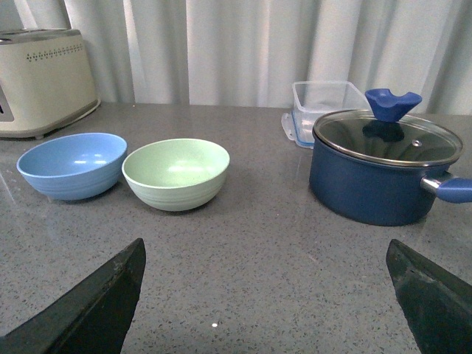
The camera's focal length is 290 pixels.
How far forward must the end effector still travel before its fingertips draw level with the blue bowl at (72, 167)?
Approximately 31.5 cm.

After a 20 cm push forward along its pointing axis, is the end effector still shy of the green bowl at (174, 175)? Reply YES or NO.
YES

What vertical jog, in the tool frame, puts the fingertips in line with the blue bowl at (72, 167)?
The up/down offset of the blue bowl at (72, 167) from the tool axis, in the tool frame, is 13.4 cm down.

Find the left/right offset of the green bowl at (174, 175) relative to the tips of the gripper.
Roughly 10.0 cm left for the green bowl at (174, 175).

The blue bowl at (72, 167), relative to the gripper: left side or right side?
Left, no doubt.

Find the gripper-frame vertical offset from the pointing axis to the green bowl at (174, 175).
The TCP, moving up or down in the gripper frame to center on the green bowl at (174, 175), needs to go 13.9 cm down.

